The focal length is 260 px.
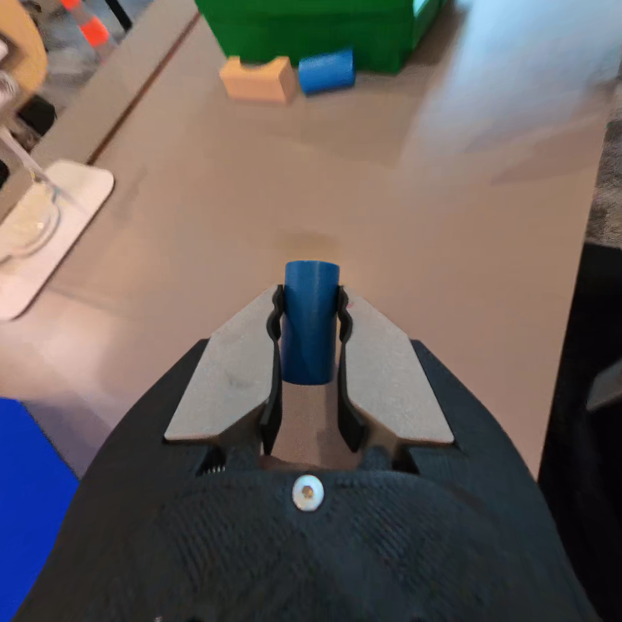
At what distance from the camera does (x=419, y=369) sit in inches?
3.23

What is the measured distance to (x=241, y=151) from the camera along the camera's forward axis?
0.315m

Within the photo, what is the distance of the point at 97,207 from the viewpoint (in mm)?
343

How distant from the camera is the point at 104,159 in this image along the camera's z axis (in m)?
0.382

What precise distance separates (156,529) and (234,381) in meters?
0.037

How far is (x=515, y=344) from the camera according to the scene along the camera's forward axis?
0.180m

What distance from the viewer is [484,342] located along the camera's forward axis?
0.185m

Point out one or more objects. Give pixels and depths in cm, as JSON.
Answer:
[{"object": "blue pillar", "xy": [310, 323], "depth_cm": 12.7}, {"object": "green bin", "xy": [309, 30], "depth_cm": 29.3}, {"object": "wooden arch block", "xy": [257, 80], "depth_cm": 31.2}, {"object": "bench", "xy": [235, 208], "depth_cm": 28.7}]

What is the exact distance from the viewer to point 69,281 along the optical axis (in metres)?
0.314

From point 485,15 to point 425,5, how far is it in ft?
0.329

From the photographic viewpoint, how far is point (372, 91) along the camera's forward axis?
293mm

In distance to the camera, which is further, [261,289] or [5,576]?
[261,289]

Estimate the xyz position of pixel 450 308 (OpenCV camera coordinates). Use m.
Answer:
(0.106, -0.002, 0.199)

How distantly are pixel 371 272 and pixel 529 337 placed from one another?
11.9cm

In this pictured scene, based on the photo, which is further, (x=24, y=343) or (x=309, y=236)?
(x=24, y=343)

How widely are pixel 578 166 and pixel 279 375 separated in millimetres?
292

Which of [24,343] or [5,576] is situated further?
[24,343]

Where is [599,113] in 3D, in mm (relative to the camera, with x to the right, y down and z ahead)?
(242, -166, 219)
